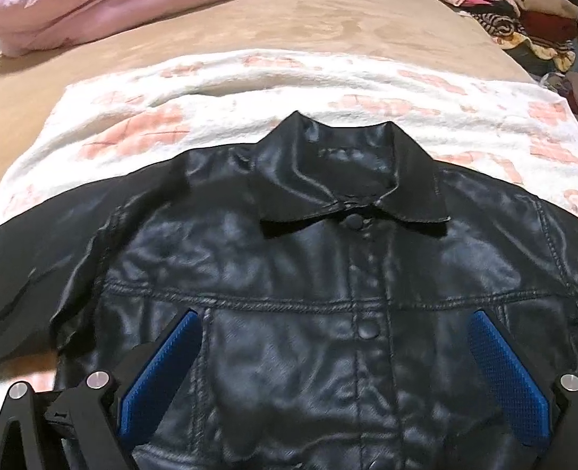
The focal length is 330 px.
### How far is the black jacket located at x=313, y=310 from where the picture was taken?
It's about 23.8 cm away.

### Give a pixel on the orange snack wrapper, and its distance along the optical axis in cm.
No orange snack wrapper in view, so I can't say.

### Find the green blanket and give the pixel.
I can't spot any green blanket.

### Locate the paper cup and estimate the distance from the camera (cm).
I don't see any paper cup in this image.

